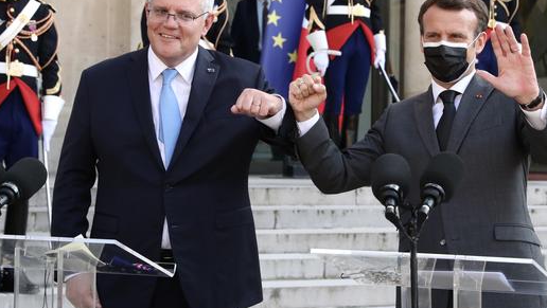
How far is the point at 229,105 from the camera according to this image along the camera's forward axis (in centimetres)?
816

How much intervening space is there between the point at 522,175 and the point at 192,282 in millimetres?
1109

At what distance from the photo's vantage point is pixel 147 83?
8150 mm

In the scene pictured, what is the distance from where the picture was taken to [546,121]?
754 centimetres

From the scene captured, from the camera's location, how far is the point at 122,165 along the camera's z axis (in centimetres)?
798

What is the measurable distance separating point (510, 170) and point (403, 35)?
17.6 m

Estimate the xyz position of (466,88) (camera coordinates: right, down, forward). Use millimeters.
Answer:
(627, -213, 8120)

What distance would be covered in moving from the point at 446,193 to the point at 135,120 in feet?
5.22

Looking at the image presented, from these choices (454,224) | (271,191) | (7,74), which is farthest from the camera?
(271,191)

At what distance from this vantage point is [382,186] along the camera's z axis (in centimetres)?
674

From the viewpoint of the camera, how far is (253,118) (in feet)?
26.6

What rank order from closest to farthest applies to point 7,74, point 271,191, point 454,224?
1. point 454,224
2. point 7,74
3. point 271,191

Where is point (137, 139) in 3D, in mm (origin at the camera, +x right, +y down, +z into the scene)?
(-433, -47, 7979)

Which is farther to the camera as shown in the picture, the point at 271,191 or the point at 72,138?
the point at 271,191

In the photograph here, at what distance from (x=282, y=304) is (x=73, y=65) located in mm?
6338

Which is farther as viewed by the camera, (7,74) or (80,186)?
(7,74)

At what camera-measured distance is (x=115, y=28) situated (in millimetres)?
21834

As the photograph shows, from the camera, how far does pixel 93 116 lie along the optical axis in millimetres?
8152

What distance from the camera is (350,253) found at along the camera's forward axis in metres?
6.68

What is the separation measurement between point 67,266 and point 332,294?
346 inches

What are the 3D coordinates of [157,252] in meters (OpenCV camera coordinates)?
(-0.36, 0.31, 7.88)

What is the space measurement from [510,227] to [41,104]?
8.31 meters

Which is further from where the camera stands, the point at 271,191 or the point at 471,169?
the point at 271,191
